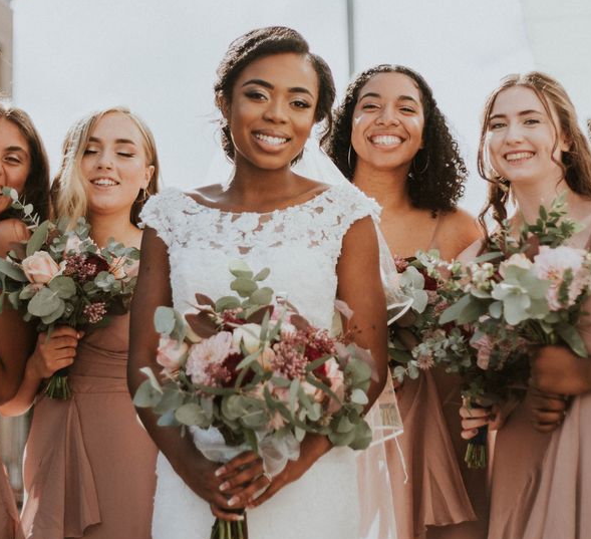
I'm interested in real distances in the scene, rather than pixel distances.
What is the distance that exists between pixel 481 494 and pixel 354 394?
5.06 feet

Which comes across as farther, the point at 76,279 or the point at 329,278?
the point at 76,279

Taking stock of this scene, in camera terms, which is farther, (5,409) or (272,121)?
(5,409)

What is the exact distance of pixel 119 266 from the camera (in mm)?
4208

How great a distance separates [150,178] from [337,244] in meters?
1.77

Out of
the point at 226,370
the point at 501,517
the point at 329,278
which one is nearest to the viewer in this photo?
the point at 226,370

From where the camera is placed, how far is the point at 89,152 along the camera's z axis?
4.62 m

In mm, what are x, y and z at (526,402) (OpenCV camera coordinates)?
(815, 471, 3749)

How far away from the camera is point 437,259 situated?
384 cm

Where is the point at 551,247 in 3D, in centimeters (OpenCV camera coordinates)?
(80, -7, 331)

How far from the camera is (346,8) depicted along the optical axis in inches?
275

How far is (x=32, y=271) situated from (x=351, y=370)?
1667mm

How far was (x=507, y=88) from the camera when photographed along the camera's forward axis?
4.33 meters

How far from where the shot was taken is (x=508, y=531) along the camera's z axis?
145 inches

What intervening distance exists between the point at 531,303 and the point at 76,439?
198cm

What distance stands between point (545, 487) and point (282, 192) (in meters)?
1.24

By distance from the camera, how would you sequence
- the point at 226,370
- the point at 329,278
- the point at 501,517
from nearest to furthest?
the point at 226,370
the point at 329,278
the point at 501,517

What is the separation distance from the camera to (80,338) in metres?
4.28

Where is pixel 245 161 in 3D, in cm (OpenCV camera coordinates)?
(-16, -35, 339)

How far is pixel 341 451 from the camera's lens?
3.12m

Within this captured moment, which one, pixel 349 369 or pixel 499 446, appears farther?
pixel 499 446

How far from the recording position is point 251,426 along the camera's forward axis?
2644 mm

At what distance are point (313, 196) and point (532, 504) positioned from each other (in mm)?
1278
